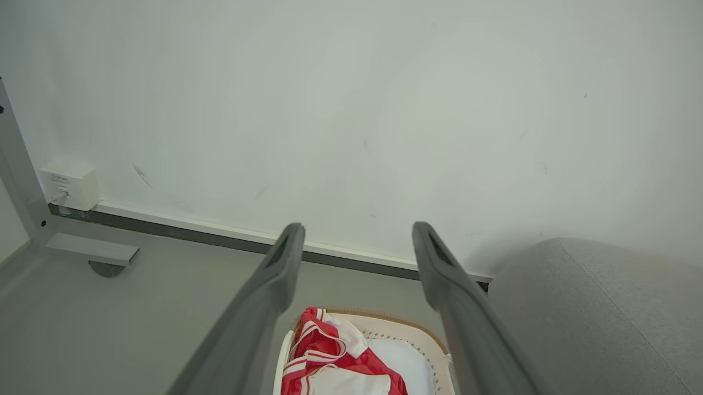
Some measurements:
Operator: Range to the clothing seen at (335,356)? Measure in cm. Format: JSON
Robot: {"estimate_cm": 41.7}
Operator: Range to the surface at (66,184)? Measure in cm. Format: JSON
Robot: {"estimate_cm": 54.8}
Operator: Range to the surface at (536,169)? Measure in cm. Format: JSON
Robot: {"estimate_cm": 62.6}
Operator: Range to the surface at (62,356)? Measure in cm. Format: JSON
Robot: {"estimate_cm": 42.5}
